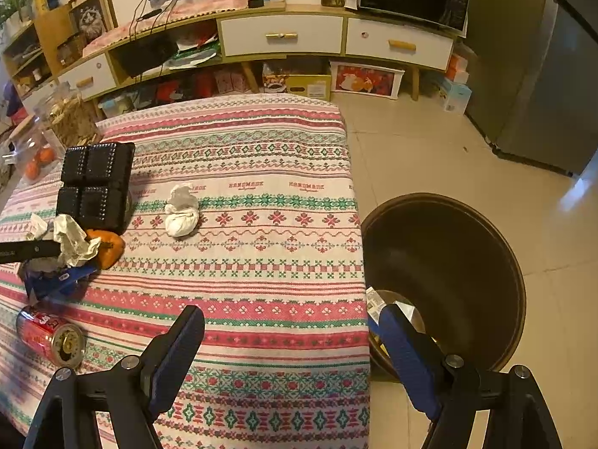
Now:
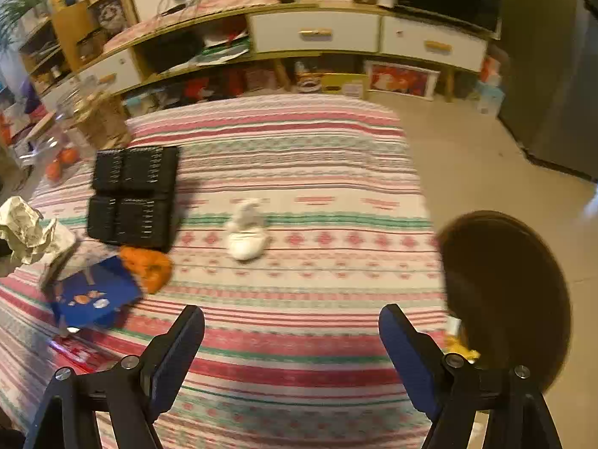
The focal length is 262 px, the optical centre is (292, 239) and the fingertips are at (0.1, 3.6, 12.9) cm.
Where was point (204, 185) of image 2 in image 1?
[156, 177]
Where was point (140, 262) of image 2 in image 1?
[96, 242]
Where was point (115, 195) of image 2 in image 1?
[78, 185]
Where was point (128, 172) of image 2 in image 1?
[90, 165]
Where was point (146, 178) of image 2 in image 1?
[103, 170]
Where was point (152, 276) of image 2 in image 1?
[106, 253]
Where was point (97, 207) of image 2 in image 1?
[64, 196]
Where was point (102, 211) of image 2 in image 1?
[68, 200]
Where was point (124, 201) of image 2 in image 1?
[85, 190]
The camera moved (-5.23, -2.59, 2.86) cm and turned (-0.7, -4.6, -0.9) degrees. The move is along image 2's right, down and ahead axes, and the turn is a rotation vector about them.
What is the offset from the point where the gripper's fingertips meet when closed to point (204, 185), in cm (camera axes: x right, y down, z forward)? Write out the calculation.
In image 1: (156, 177)
Lens distortion: too large to triangulate
Depth ~ 29.8 cm
Right of the camera ~ -10.5 cm
Down from the camera ~ -6.4 cm
From the fingertips = (right, down, depth) - fingertips = (-10.5, -6.4, 29.8) - (0.1, 3.6, 12.9) = (-10.6, -10.0, 16.9) cm
Would closing now pinch that exact spot? no
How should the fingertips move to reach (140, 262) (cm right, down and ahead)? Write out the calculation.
In image 1: (96, 242)
Lens distortion: too large to triangulate
Depth ~ 22.1 cm
Right of the camera ~ -14.6 cm
Down from the camera ~ 2.3 cm
From the fingertips = (right, down, depth) - fingertips = (-14.6, 2.3, 22.1) - (0.1, 3.6, 12.9) = (-14.7, -1.3, 9.2) cm
Would closing now pinch that exact spot? no
